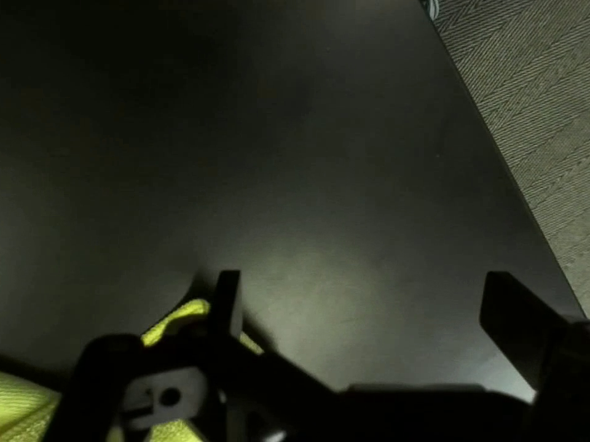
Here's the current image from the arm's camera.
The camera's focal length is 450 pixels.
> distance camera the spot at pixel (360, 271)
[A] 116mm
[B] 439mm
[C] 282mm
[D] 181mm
[C]
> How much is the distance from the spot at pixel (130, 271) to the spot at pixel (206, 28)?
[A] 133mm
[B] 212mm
[A]
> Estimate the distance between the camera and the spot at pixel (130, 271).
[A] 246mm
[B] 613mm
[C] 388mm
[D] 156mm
[A]
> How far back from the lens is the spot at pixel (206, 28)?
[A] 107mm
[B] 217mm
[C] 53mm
[B]
